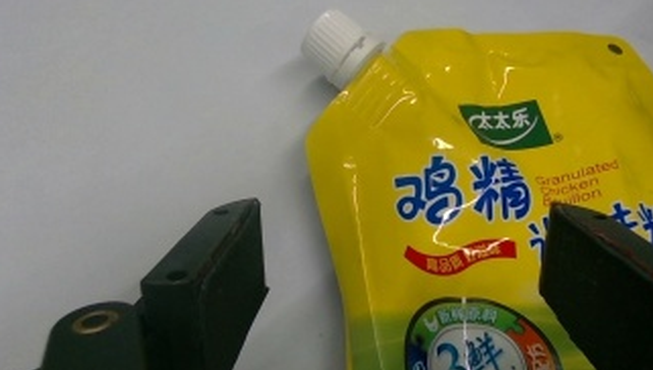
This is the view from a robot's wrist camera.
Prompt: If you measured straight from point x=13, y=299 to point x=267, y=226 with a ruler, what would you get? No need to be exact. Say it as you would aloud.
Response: seven centimetres

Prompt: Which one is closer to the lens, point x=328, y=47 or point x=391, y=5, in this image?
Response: point x=328, y=47

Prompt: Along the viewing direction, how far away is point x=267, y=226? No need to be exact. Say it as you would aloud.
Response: fourteen centimetres

